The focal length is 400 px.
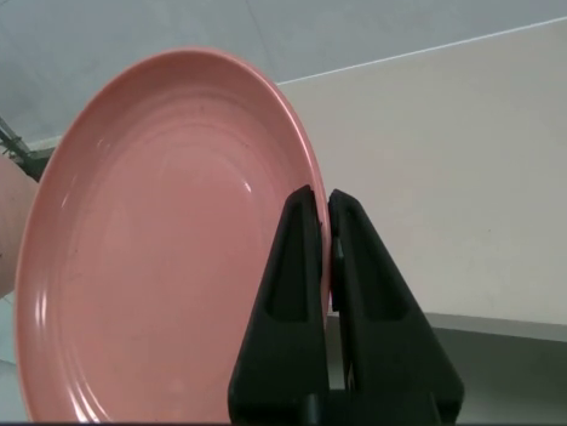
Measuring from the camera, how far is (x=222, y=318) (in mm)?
147

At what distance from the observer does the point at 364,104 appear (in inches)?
25.68

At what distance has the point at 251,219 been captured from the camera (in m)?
0.145

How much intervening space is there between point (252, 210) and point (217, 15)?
0.826 meters

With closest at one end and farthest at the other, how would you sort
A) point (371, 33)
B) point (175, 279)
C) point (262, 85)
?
point (262, 85) → point (175, 279) → point (371, 33)

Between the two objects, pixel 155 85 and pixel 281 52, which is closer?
pixel 155 85

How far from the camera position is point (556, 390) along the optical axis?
1.833 ft

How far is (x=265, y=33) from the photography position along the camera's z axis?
836mm

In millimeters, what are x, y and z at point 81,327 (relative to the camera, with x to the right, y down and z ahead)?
(-90, 51, 177)

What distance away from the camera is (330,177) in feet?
1.759

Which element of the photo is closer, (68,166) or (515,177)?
(68,166)

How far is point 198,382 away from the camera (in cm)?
14.6

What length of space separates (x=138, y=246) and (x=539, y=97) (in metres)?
0.527

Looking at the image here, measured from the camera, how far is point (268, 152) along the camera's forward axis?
0.141 metres

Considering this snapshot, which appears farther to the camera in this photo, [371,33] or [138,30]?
[138,30]

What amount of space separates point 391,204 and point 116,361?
353 millimetres

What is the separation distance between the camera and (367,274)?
0.298ft

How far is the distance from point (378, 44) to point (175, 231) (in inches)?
28.96

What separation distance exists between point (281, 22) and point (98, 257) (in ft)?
2.472

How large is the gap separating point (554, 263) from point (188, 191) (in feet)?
1.034

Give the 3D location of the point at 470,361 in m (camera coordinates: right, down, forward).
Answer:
(0.306, 0.243, 0.636)

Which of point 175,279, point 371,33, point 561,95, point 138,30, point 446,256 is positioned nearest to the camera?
point 175,279

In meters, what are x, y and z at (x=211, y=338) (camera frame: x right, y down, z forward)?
(-0.027, 0.047, 0.147)
